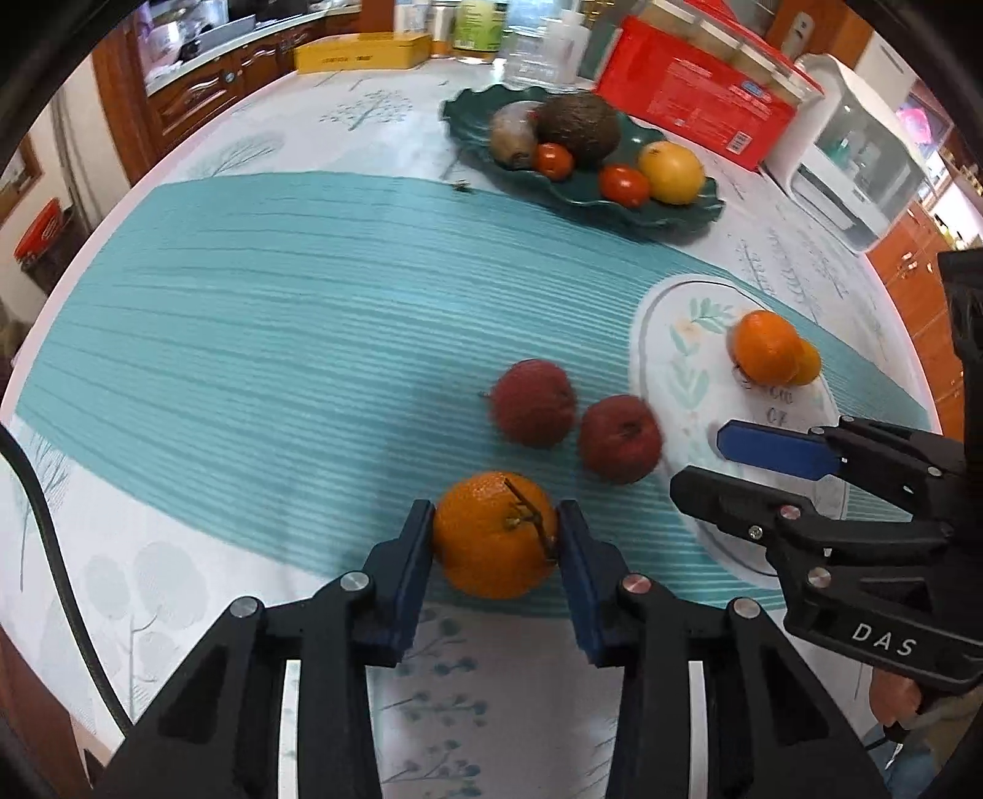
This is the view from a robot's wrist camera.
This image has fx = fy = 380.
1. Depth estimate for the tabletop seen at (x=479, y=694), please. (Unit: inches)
4.2 in
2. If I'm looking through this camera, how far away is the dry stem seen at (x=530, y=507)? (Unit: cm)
10.2 cm
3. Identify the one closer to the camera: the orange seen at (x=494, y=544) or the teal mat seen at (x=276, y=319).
The orange
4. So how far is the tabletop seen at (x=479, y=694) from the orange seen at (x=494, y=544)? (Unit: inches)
2.6 in
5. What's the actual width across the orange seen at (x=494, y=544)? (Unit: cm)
3.5 cm
